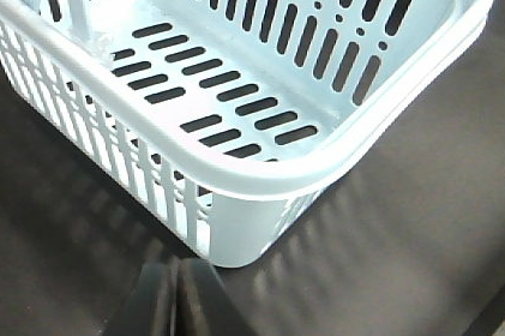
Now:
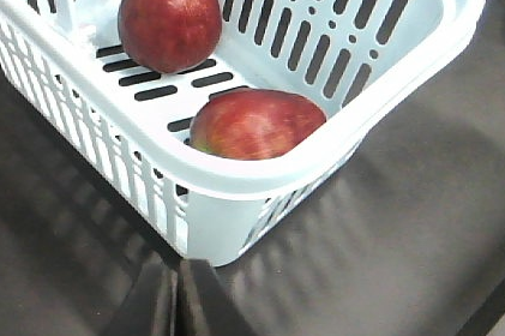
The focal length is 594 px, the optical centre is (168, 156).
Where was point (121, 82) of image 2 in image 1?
[130, 86]
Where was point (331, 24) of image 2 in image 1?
[338, 18]
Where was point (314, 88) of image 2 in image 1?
[323, 82]
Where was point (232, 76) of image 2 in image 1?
[239, 74]
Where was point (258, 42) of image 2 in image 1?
[264, 40]
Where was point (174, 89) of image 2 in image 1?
[182, 91]
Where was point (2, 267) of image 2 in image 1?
[13, 270]
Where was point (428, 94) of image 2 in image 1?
[436, 88]
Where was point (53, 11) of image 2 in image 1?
[57, 14]
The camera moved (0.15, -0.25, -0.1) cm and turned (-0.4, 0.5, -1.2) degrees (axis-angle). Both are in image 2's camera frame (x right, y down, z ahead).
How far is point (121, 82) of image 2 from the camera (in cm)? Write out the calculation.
Same point in image 1: (130, 86)
Lens distortion: small
Without the rotation = (130, 86) rotated by (0.4, -0.5, 1.2) degrees = (126, 81)
Shift in x = 126 − 121 = 5 px, too small to triangulate
Estimated depth ≈ 44.1 cm
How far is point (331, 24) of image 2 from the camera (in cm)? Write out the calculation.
Same point in image 1: (338, 18)
Lens distortion: small
Without the rotation = (338, 18) rotated by (0.4, -0.5, 1.2) degrees = (336, 18)
Shift in y = 18 − 24 = -6 px, too small to triangulate
Estimated depth ≈ 38.2 cm
